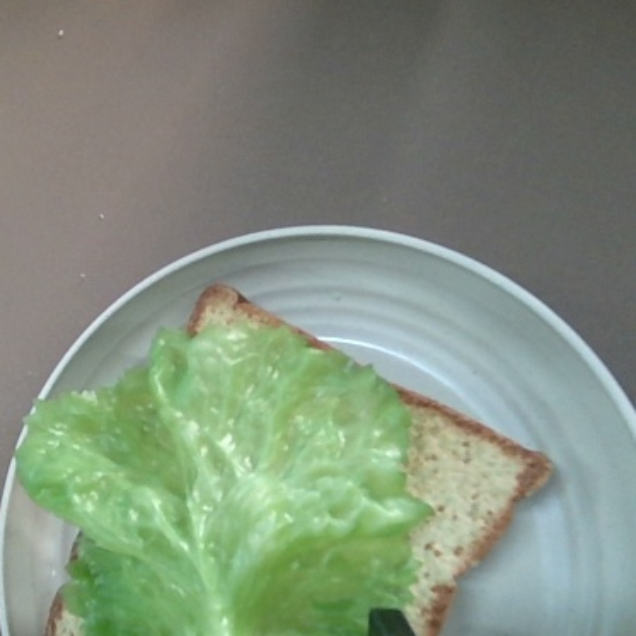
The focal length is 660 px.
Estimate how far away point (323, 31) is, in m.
0.252
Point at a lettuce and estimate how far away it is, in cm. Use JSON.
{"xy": [237, 517], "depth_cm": 17.4}
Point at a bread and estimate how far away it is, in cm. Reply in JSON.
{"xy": [471, 481], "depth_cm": 18.4}
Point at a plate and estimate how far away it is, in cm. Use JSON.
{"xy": [568, 628], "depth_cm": 17.7}
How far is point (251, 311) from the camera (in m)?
0.213
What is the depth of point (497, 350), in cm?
19.4
